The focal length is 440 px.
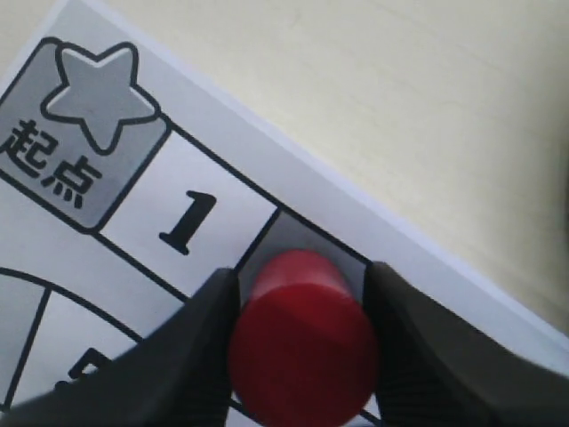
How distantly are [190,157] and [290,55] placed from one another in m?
0.05

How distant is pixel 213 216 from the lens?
0.15 m

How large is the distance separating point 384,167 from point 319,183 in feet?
0.08

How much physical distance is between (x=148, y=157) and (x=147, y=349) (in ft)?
0.30

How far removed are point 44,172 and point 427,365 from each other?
5.41 inches

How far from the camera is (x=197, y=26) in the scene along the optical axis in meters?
0.15

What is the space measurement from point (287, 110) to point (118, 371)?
0.11 m

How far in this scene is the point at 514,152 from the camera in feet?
0.51

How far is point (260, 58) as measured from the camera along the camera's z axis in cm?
15.3

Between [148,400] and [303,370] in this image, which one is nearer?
[148,400]

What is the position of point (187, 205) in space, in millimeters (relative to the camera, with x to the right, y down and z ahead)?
(-34, 3, 153)

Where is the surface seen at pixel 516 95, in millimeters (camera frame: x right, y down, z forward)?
(82, -35, 156)

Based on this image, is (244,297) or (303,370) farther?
(244,297)

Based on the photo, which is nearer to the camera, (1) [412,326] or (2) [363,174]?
(1) [412,326]

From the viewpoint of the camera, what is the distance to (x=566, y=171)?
157 millimetres

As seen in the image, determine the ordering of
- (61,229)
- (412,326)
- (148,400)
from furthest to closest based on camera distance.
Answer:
(61,229)
(412,326)
(148,400)

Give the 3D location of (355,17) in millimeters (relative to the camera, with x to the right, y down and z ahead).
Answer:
(25, -62, 153)

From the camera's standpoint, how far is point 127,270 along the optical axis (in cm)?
15.3

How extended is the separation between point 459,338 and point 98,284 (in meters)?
0.12

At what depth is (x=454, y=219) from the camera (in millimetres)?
156

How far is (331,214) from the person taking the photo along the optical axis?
0.15 m

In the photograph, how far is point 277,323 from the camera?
91 millimetres

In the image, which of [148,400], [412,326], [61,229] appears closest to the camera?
[148,400]
